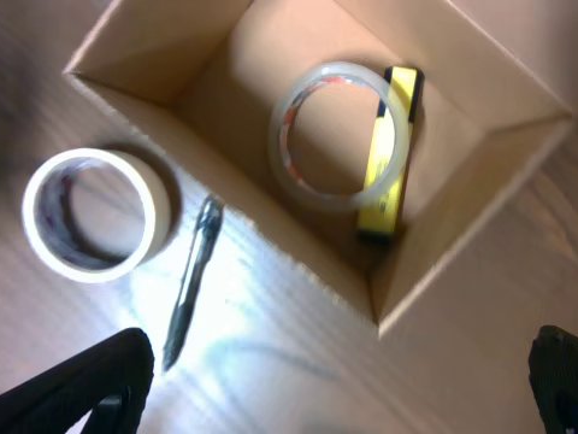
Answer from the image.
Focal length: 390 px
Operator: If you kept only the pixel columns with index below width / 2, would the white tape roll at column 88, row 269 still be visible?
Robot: yes
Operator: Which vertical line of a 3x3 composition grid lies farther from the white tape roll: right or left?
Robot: right
